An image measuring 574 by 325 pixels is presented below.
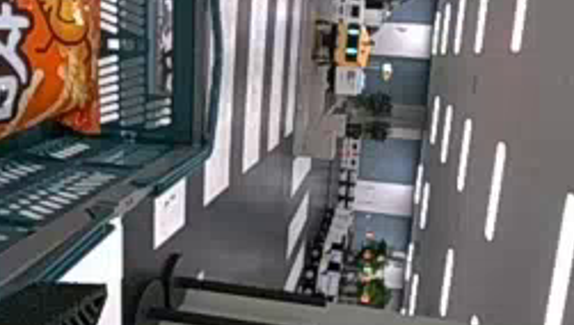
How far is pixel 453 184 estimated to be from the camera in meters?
8.980

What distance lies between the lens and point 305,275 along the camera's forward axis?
29.897 ft

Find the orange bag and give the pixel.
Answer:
(37, 60)

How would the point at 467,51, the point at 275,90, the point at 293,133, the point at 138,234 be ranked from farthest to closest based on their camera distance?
the point at 467,51
the point at 293,133
the point at 275,90
the point at 138,234

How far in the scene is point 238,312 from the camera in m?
3.130

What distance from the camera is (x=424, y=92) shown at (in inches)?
485.00

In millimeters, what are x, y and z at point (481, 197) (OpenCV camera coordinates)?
(2726, 491, 6937)

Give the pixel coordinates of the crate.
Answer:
[202,37]

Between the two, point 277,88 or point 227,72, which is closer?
point 227,72

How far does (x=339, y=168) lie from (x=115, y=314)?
12.521m

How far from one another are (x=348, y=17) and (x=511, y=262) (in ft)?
16.725

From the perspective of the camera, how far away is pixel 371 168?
12868mm

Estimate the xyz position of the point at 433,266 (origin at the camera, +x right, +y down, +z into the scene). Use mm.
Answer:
(2955, 2090, 10066)

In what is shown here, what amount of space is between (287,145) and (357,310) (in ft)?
10.646

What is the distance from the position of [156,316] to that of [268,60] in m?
2.810

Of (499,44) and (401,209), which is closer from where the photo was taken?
(499,44)

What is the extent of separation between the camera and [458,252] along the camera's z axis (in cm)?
800.9

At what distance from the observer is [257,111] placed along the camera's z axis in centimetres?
441.9

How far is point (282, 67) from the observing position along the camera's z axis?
526.3cm
